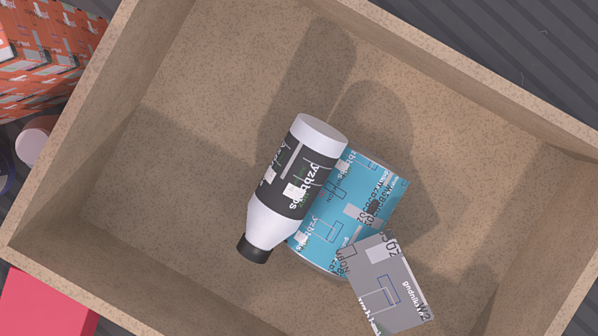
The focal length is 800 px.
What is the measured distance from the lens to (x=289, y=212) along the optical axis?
665mm

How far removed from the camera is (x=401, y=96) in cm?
74.3

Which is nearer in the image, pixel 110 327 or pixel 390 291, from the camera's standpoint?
pixel 390 291

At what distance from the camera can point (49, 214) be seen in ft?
2.187

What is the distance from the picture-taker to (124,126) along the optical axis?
0.747 metres

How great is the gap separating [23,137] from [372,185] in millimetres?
293

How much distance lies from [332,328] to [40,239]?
284mm

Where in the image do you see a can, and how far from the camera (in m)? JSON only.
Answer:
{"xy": [348, 209], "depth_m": 0.679}

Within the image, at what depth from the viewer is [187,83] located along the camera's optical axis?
29.60 inches

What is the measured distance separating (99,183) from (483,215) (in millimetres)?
365

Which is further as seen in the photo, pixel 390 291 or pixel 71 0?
pixel 71 0

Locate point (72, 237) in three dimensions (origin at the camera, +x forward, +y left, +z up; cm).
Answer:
(69.8, 19.8, -6.0)

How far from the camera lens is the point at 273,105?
0.750m

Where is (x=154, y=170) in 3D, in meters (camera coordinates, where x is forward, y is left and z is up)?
(0.760, 0.137, -0.002)

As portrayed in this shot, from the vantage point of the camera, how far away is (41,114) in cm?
76.4

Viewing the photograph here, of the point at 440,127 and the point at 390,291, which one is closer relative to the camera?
the point at 390,291

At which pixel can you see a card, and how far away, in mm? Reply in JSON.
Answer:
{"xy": [384, 284], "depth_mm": 676}

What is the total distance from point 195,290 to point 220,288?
30mm

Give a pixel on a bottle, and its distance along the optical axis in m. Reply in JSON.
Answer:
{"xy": [289, 185], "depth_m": 0.658}

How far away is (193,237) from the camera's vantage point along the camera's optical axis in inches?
30.03
